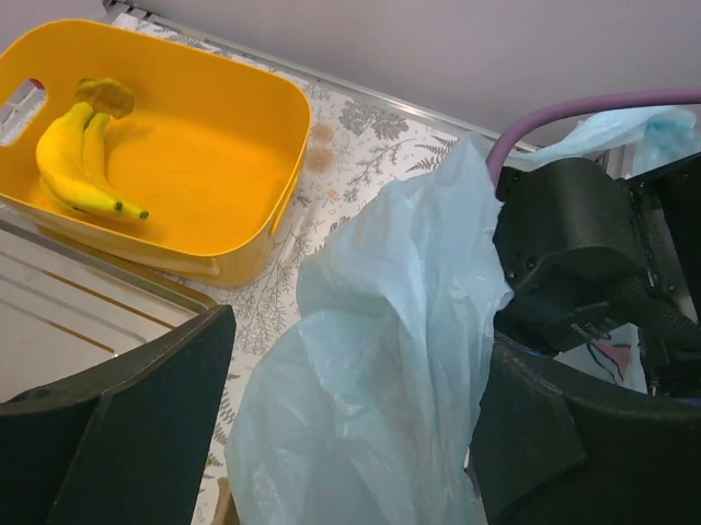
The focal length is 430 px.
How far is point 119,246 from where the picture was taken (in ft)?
1.282

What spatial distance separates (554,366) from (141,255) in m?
0.385

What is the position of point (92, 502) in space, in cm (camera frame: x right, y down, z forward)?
(-4.1, 3.9, 7.0)

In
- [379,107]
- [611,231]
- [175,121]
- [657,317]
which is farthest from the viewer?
[379,107]

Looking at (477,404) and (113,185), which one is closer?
(477,404)

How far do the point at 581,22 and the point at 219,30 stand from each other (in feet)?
1.558

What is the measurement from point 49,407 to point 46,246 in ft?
1.600

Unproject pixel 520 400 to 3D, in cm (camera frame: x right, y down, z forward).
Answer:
(3.7, 2.8, 8.8)

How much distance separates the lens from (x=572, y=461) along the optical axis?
0.068m

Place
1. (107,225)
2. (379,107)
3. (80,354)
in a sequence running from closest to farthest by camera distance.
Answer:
(80,354)
(107,225)
(379,107)

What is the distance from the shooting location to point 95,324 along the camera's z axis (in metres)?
0.434

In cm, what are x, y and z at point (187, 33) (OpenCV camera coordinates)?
(-22.5, -34.1, 62.1)

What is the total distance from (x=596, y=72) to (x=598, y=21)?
0.062 metres

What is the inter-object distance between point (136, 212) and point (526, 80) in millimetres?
473

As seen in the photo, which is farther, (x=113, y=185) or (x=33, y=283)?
(x=113, y=185)

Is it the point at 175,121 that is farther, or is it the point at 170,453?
the point at 175,121

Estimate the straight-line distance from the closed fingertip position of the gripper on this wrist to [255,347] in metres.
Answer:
0.306

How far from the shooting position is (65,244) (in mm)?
457

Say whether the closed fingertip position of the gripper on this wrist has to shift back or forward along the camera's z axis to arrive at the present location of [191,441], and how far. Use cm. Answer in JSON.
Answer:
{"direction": "back", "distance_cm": 3.9}

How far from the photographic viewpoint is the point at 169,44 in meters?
0.431

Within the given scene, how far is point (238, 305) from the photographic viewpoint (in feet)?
1.481

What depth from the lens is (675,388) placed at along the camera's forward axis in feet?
0.608

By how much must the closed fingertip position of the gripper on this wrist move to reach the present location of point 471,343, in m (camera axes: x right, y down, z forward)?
(0.035, 0.002, -0.037)

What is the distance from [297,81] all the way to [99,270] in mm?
346

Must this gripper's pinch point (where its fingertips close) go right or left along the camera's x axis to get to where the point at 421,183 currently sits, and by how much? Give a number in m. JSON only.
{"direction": "right", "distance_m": 0.026}

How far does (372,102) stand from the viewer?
0.582 metres

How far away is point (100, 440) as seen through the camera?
0.069 metres
